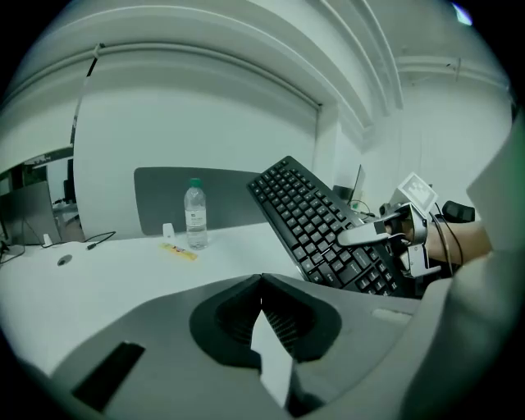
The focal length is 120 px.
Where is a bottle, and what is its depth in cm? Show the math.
Location: (195, 216)
Endpoints: (185, 214), (206, 213)
Span in the image = √((206 - 185)² + (214 - 213)²) = 21 px
Actual span ≈ 6.0 cm
Depth = focal length · actual span / span in the image = 120 · 6.0 / 21 = 34.3 cm
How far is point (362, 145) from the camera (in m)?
1.43
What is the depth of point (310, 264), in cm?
18.4
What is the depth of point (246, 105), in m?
0.64
